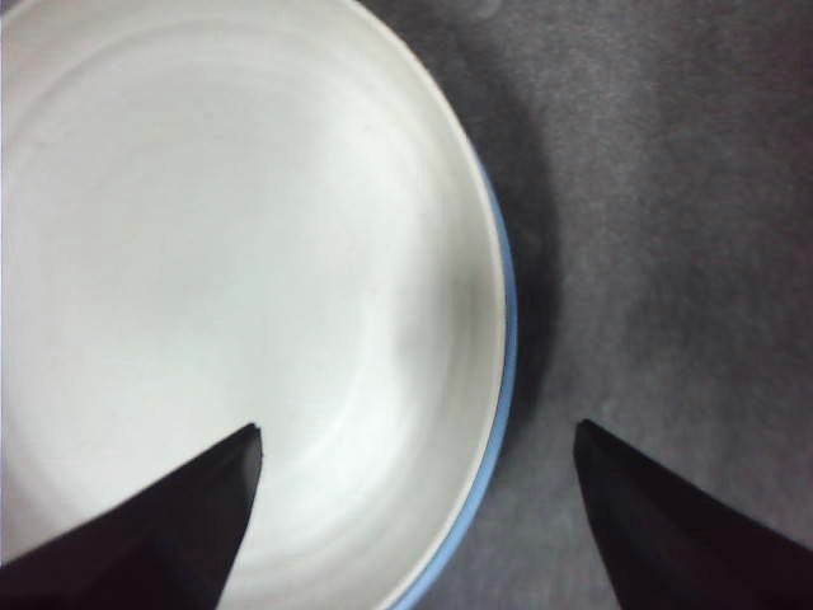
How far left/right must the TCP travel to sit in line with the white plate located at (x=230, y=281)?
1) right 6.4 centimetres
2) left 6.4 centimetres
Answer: 2)
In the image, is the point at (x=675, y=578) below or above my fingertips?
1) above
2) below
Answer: 2)
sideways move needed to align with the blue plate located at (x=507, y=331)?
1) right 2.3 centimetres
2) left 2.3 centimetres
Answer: 1)
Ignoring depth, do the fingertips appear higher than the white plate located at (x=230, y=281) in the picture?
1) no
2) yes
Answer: 1)
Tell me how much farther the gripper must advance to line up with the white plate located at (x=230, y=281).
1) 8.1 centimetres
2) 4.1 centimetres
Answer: 1)
